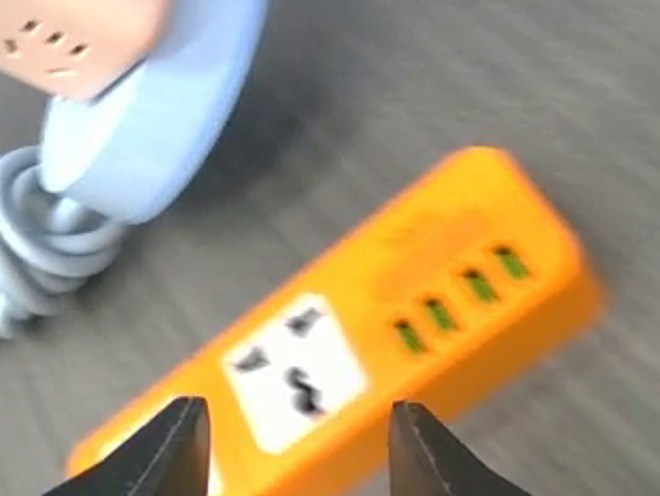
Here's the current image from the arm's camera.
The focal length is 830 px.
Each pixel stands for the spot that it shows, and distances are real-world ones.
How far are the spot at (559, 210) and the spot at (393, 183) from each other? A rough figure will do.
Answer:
6 cm
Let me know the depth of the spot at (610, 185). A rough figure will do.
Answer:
23 cm
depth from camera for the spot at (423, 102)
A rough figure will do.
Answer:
28 cm
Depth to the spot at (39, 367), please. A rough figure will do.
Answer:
31 cm
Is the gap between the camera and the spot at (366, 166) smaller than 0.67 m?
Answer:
yep
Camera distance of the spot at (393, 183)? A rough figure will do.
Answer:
27 cm
